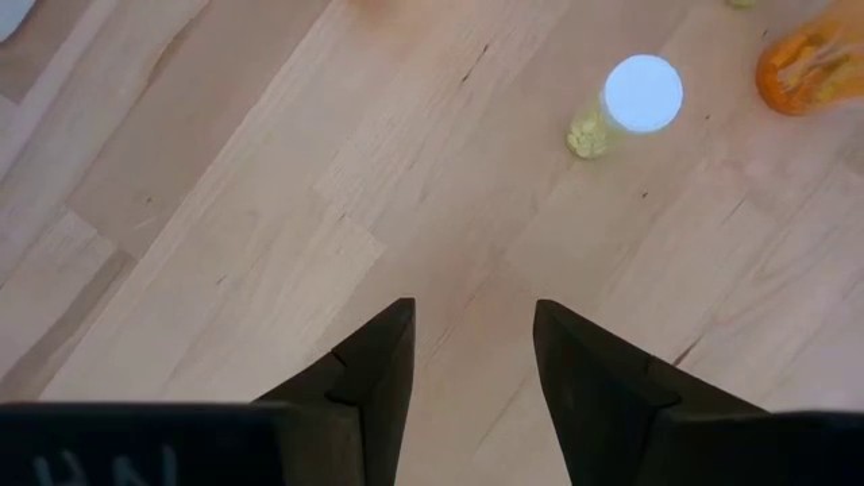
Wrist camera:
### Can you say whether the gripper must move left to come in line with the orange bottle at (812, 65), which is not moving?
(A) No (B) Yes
A

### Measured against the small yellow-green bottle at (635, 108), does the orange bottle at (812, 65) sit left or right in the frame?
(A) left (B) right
B

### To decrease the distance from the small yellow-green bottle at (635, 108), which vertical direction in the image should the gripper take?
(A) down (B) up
B

